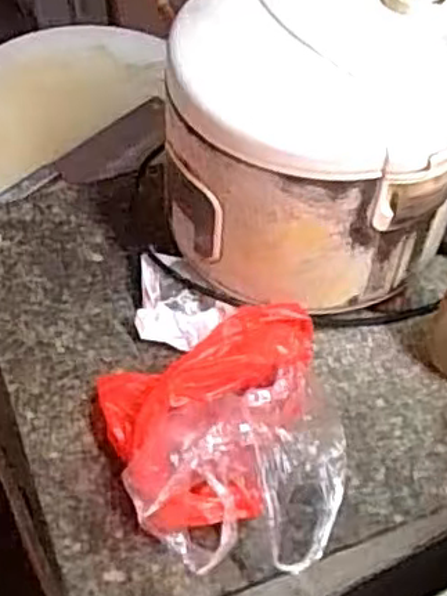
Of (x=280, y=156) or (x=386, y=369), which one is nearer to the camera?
(x=280, y=156)

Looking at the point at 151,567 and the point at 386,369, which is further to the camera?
the point at 386,369

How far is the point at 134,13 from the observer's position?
1370mm

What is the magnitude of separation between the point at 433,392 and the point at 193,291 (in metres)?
0.227

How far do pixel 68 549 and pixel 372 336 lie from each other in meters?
0.323

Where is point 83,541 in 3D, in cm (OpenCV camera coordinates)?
(-10.5, 18.3, 62.2)

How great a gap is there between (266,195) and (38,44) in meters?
0.588

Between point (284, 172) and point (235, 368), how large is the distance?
0.150 meters

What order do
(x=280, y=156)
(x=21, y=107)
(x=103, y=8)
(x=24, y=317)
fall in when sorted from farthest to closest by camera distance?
(x=103, y=8) > (x=21, y=107) > (x=24, y=317) > (x=280, y=156)

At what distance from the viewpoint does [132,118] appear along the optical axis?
102.2 cm

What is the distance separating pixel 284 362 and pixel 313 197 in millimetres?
128

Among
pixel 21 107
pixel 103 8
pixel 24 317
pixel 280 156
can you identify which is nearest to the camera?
pixel 280 156

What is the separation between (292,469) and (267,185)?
20.6 cm

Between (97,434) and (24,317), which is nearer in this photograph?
(97,434)

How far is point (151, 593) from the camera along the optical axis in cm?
60.1

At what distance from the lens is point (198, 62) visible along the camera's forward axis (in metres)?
0.651

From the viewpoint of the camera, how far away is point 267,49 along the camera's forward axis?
2.104 ft

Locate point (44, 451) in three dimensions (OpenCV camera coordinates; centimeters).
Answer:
(-14.4, 12.4, 66.6)

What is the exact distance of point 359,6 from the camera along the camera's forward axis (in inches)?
25.59

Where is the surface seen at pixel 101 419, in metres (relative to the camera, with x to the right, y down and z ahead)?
(-0.100, 0.099, 0.674)

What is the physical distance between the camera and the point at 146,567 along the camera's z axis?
61.1 centimetres

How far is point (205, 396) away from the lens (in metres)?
0.631

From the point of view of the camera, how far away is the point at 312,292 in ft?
2.291
